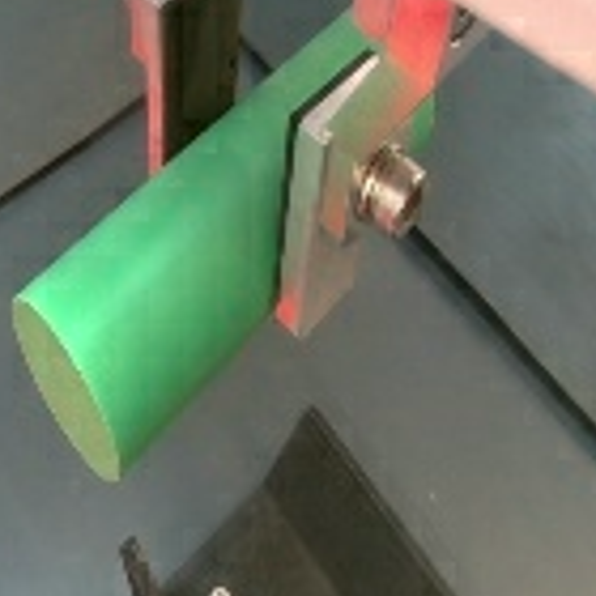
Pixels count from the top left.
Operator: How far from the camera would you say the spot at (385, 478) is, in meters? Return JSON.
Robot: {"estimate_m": 0.345}
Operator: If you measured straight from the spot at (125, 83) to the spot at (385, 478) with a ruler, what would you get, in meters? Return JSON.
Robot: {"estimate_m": 0.247}
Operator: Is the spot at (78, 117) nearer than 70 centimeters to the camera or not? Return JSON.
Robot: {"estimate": true}
